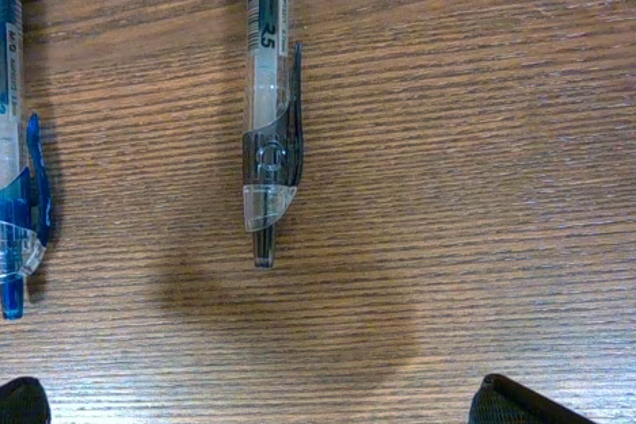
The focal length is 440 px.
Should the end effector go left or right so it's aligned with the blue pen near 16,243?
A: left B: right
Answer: A: left
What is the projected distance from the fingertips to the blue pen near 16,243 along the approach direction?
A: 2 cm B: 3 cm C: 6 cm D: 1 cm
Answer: B: 3 cm
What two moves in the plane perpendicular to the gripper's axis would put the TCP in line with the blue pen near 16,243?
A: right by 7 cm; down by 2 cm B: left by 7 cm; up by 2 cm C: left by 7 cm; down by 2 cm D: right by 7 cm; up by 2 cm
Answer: B: left by 7 cm; up by 2 cm
